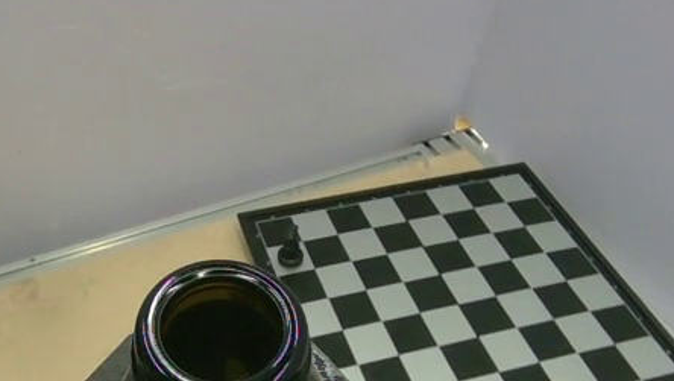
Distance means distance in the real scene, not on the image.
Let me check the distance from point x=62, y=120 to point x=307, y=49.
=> 247 mm
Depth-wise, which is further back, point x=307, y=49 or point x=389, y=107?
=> point x=389, y=107
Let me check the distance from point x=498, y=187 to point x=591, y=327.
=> 178 mm
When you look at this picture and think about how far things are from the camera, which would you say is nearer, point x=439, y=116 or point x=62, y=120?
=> point x=62, y=120
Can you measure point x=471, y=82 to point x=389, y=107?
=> 105 mm
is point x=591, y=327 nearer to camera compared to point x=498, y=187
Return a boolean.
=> true
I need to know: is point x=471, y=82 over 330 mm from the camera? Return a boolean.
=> true
